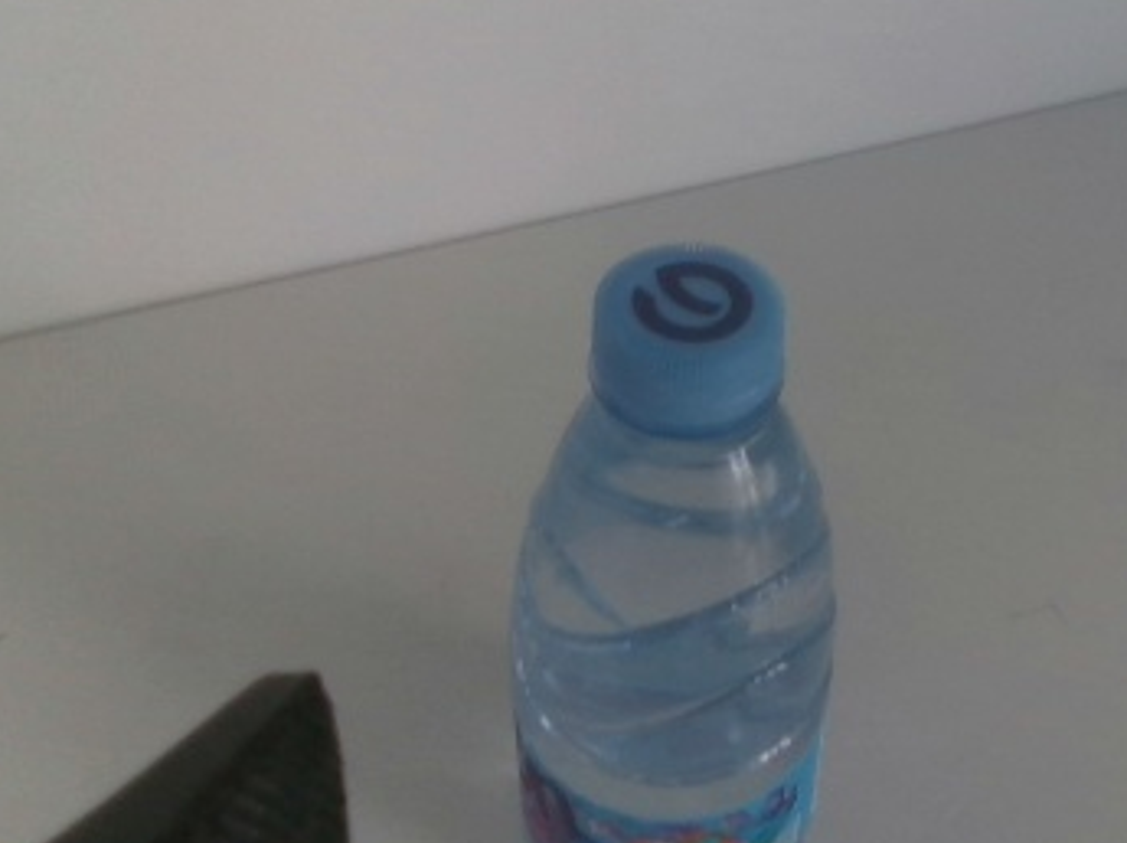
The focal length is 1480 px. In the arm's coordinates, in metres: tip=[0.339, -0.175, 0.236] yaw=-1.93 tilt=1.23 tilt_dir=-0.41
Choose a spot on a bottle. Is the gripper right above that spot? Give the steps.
Bottle: at (684, 609)
Where the gripper would land: below the picture
Error right in the picture ≈ -0.005 m
Error up in the picture ≈ 0.102 m
Picture right, in the arm's axes = (cos(yaw), sin(yaw)) = (cos(-1.93), sin(-1.93)) = (-0.352, -0.936)
Picture up, in the arm's axes = (-sin(yaw), cos(yaw)) = (0.936, -0.352)
Move = error right * picture right + error up * picture up = -0.005 * (-0.352, -0.936) + 0.102 * (0.936, -0.352) = (0.097, -0.031) m
New position = tip + move = (0.339, -0.175) + (0.097, -0.031) = (0.436, -0.206) m
Length of the move = sqrt(0.097^2 + (-0.031)^2) = 0.102 m
Lined up (within 0.02 m)? 0.102 >= 0.02, so no
